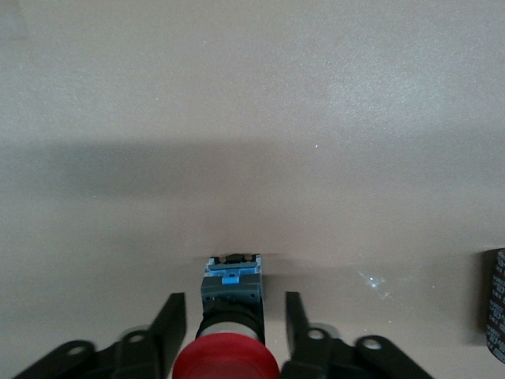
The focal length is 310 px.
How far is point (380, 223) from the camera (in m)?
0.176
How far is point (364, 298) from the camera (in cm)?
18.7
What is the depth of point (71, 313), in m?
0.189
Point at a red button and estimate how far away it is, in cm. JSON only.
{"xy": [219, 355], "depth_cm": 10.6}
